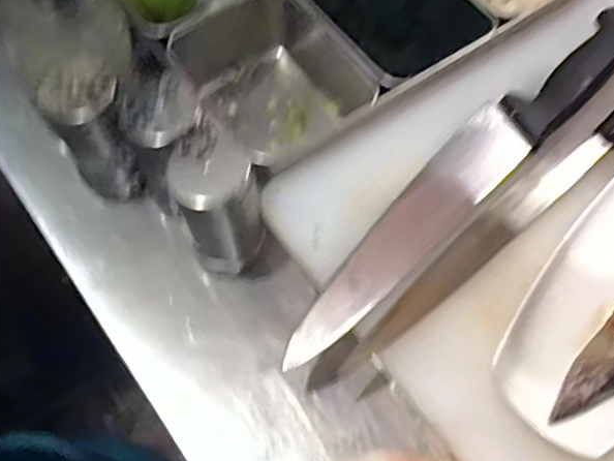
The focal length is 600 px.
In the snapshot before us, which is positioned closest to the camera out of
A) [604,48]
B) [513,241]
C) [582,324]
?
[582,324]

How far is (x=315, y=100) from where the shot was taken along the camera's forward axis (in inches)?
18.73

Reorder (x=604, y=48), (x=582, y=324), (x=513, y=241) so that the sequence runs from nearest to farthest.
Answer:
(x=582, y=324) < (x=513, y=241) < (x=604, y=48)

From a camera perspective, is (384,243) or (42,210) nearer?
(384,243)

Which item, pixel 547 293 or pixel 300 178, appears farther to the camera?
pixel 300 178

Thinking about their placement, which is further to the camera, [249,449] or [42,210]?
[42,210]

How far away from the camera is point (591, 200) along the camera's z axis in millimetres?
370

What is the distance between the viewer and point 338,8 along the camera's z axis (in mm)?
487

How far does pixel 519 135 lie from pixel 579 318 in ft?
0.418

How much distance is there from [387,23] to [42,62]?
0.253m

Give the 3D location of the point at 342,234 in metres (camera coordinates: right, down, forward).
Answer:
(0.023, 0.003, 0.386)

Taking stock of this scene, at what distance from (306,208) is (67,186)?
0.604 ft

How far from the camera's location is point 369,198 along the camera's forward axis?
39.7 cm

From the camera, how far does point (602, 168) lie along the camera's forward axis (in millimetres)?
383

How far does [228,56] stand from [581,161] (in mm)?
288

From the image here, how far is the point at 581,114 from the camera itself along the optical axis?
1.327 feet

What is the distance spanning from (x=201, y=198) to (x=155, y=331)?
11.4 centimetres

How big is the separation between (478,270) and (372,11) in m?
0.230

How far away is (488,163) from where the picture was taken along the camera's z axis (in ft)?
1.275

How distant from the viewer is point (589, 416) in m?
0.300

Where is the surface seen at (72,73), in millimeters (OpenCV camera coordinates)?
(-143, -95, 379)

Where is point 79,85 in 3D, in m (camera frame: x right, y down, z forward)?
(-0.139, -0.088, 0.378)

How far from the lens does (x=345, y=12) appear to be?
19.16 inches
